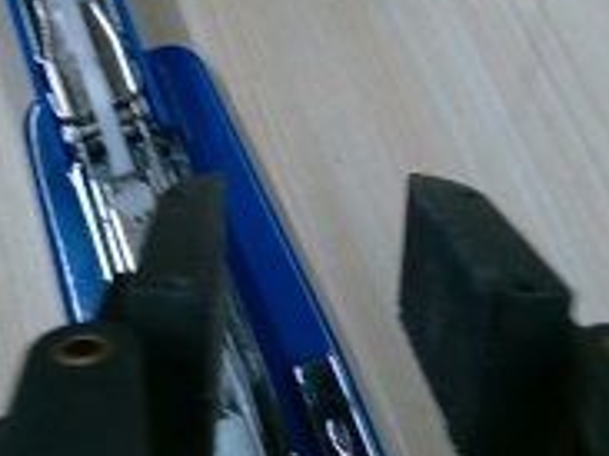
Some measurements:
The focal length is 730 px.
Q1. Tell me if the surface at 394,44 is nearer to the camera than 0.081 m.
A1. No

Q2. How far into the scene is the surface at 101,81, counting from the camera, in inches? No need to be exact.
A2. 6 in

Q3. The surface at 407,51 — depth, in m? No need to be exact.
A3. 0.19 m

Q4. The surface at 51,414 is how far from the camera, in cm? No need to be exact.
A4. 6 cm

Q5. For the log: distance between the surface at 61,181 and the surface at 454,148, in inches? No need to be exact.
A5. 4 in

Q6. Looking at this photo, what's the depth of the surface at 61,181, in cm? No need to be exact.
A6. 16 cm

